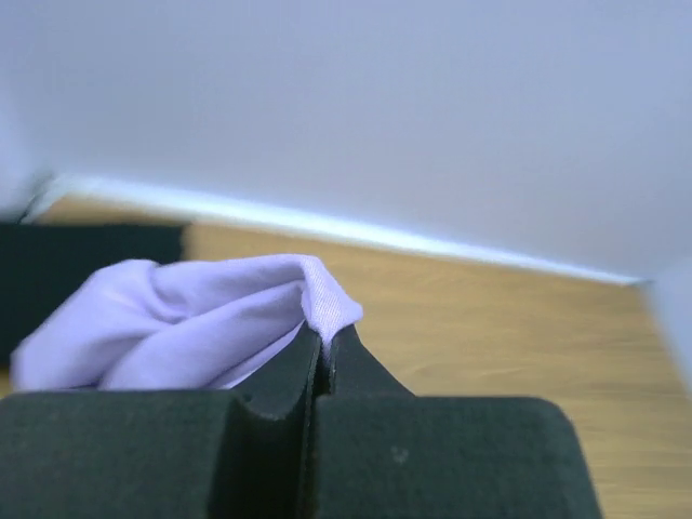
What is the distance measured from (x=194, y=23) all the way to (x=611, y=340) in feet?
2.864

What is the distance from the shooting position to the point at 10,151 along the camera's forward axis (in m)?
0.601

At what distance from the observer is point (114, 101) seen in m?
0.545

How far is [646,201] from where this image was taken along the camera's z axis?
29.08 inches

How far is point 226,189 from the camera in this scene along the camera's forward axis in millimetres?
676

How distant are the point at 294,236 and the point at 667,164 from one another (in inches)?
24.42

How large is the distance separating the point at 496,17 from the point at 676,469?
29.05 inches

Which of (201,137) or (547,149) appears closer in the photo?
(201,137)

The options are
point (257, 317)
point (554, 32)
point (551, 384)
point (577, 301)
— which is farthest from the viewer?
point (577, 301)

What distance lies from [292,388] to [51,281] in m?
0.570

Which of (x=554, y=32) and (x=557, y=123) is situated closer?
(x=554, y=32)

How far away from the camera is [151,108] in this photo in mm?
556

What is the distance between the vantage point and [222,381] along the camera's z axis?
0.164 metres

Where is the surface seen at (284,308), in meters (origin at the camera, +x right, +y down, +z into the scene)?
(-0.024, 0.016, 0.157)

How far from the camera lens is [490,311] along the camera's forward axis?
0.767 meters

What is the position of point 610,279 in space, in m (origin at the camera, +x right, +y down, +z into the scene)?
(0.573, 0.032, 0.919)

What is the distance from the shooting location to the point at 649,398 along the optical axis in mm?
752

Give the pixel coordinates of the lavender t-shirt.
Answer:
(184,319)
